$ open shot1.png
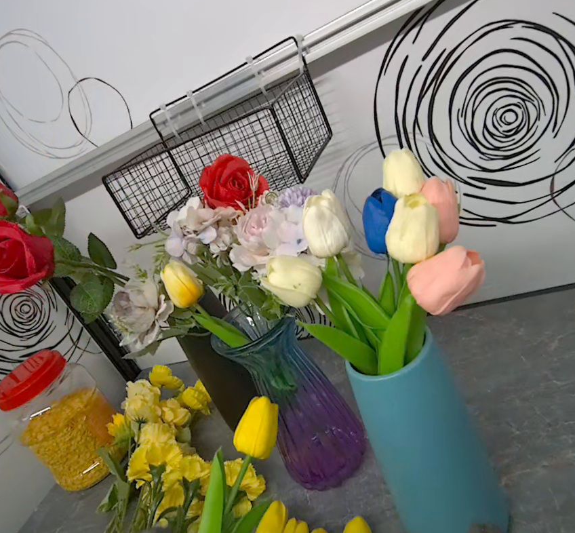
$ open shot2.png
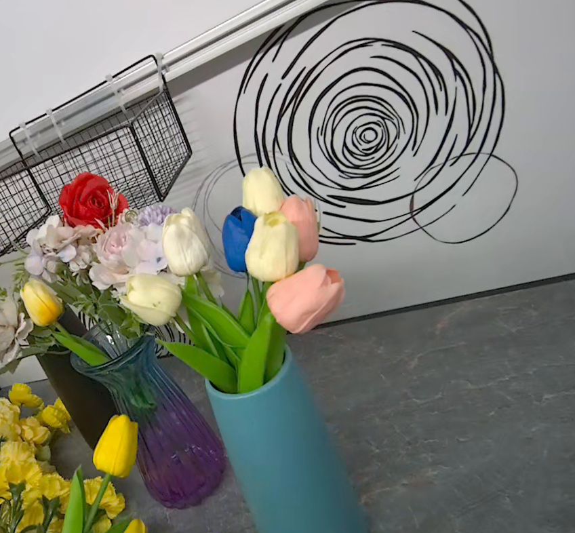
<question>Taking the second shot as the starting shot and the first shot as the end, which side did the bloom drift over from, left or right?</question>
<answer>Left</answer>
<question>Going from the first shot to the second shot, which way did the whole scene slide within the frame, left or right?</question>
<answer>Left</answer>
